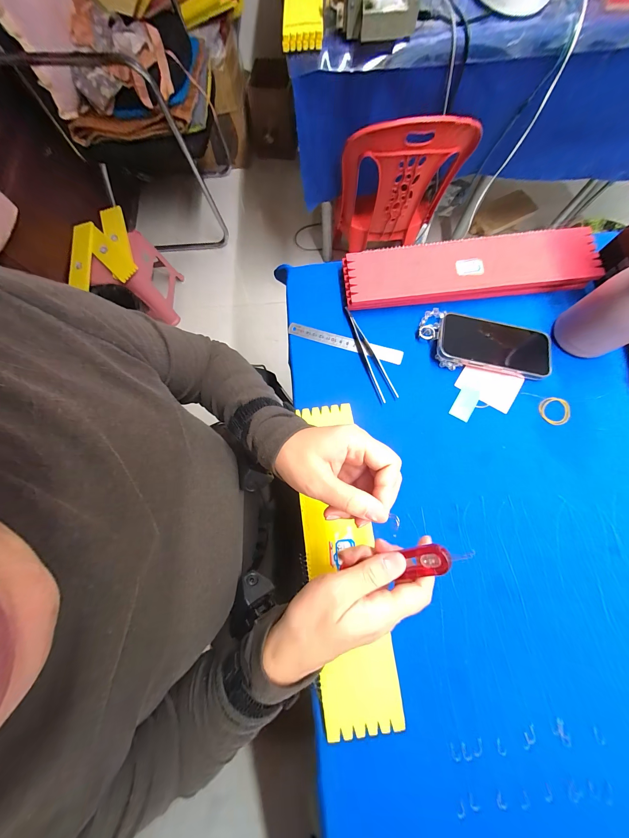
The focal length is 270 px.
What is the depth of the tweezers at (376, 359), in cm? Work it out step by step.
Edges: (347, 315), (398, 398)
Physical span across the line of sight ≈ 14.2 cm
Apparent span = √((398 − 347)² + (398 − 315)²) = 97 px
Distance from the camera = focal length × physical span ÷ apparent span = 270 × 14.2 ÷ 97 = 39.5 cm
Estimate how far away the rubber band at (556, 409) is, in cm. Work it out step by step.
Edges: (538, 411), (570, 411)
Physical span across the line of sight ≈ 4.4 cm
Apparent span = 570 − 538 = 32 px
Distance from the camera = focal length × physical span ÷ apparent span = 270 × 4.4 ÷ 32 = 37.1 cm
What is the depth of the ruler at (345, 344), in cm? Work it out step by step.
Edges: (288, 328), (402, 359)
Physical span across the line of sight ≈ 17.6 cm
Apparent span = √((402 − 288)² + (359 − 328)²) = 118 px
Distance from the camera = focal length × physical span ÷ apparent span = 270 × 17.6 ÷ 118 = 40.3 cm
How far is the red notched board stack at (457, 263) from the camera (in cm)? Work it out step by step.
Edges: (344, 281), (597, 255)
Physical span across the line of sight ≈ 37.7 cm
Apparent span = √((597 − 344)² + (281 − 255)²) = 254 px
Distance from the camera = focal length × physical span ÷ apparent span = 270 × 37.7 ÷ 254 = 40.1 cm
